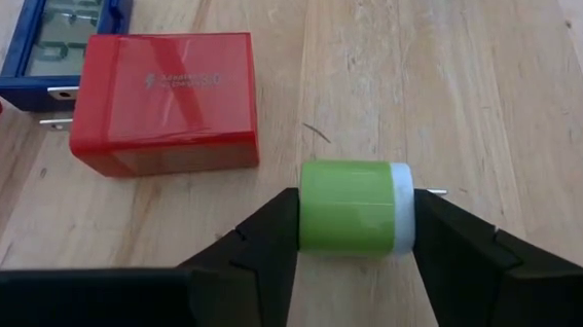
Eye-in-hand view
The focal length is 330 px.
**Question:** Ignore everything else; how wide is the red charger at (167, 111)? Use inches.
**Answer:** 2.2 in

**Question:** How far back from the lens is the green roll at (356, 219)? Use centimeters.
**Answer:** 9.9 cm

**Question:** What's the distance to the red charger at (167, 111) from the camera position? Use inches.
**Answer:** 4.1 in

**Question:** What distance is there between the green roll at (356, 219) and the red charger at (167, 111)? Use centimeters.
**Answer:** 6.8 cm

